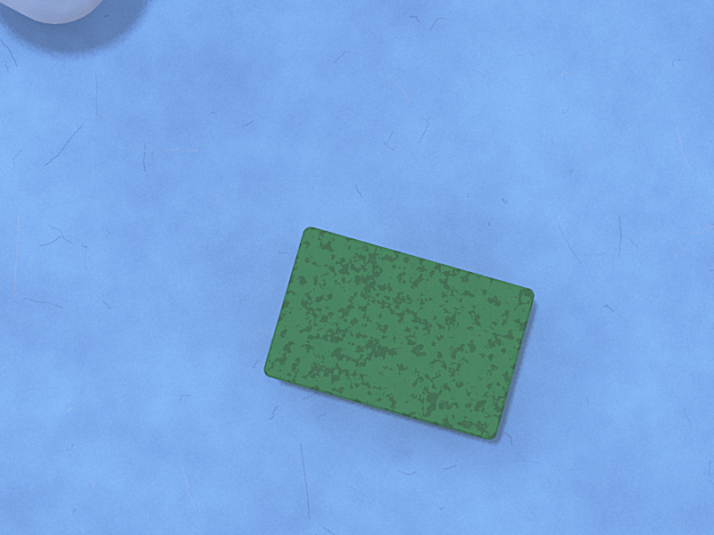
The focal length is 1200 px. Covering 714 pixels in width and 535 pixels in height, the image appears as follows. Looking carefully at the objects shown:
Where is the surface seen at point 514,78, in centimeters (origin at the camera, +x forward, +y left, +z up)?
(55.2, -7.3, 8.8)

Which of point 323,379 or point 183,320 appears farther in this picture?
point 183,320

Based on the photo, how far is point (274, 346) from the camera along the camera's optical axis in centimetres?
51.0

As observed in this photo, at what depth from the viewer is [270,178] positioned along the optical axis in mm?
549

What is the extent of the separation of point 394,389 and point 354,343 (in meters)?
0.026

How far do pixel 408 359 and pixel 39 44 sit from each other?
22.5 cm

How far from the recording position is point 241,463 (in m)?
0.540

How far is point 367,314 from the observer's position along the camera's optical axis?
0.511 metres

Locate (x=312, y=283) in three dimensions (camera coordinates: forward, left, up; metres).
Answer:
(0.512, 0.019, -0.007)

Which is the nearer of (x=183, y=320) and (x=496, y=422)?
(x=496, y=422)

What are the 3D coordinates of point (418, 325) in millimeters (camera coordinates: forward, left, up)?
(510, -26, -25)

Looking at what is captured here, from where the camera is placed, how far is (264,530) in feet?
1.765

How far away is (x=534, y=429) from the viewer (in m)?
0.541

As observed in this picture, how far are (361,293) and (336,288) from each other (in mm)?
11

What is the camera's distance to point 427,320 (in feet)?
1.675

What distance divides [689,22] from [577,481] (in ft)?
0.713

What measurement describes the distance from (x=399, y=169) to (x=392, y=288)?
0.066 metres

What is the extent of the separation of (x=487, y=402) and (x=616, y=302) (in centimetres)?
8.3

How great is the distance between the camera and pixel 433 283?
1.679 ft

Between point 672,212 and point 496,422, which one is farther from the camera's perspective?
point 672,212

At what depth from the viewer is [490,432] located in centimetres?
50.7
